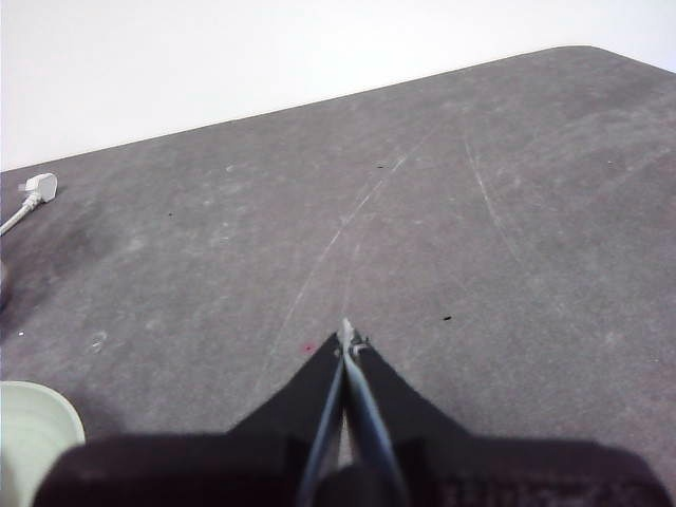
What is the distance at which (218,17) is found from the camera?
2.236ft

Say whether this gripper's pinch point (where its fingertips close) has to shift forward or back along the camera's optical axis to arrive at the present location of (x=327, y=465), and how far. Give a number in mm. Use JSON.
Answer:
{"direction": "back", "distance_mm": 36}

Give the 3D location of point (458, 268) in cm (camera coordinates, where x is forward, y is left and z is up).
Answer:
(34.1, -8.1, -1.2)

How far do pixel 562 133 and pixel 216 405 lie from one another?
0.42m

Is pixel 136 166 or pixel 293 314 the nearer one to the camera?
pixel 293 314

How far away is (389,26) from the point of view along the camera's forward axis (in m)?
0.71

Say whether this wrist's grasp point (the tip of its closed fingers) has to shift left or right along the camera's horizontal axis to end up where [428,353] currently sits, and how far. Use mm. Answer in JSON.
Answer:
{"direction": "right", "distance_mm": 49}

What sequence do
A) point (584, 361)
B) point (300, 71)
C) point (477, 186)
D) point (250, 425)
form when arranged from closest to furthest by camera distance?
point (250, 425) < point (584, 361) < point (477, 186) < point (300, 71)

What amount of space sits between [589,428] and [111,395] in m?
0.27

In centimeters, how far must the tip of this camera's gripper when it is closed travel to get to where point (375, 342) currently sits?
16.7

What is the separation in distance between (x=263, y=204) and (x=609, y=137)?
34.7 cm

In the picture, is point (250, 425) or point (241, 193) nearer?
point (250, 425)

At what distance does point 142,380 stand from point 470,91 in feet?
1.81

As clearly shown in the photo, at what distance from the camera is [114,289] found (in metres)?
0.40

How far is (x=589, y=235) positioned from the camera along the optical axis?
34.6cm

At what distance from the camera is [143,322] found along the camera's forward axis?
35.5cm

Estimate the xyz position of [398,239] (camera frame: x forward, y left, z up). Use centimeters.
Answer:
(38.7, -4.3, 1.0)

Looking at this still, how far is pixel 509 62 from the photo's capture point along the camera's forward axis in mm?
727

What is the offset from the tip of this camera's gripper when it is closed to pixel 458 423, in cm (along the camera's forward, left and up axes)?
(10.7, -5.7, -6.0)

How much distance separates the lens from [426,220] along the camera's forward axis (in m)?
0.40

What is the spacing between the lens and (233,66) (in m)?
0.72

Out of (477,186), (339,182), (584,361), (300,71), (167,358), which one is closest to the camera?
(584,361)

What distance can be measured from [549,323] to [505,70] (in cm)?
53.0

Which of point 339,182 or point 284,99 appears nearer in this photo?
point 339,182

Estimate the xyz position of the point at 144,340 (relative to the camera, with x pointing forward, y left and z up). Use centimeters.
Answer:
(33.8, 14.3, -6.3)

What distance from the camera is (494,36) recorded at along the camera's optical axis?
0.73 m

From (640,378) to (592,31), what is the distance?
0.68 metres
